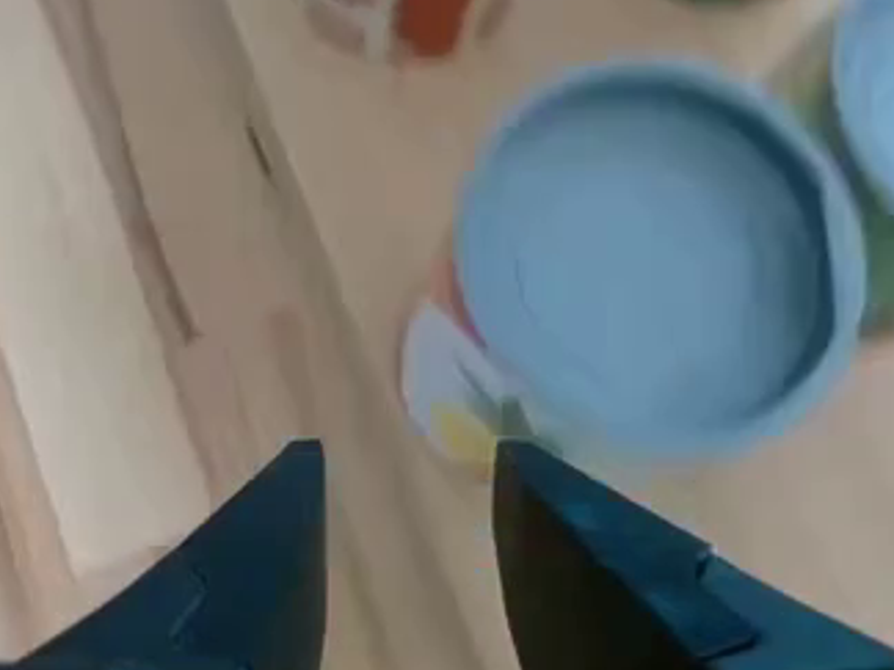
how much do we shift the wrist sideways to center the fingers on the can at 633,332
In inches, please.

Around 1.5 in to the right.

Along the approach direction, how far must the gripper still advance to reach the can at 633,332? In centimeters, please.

3.9 cm ahead.

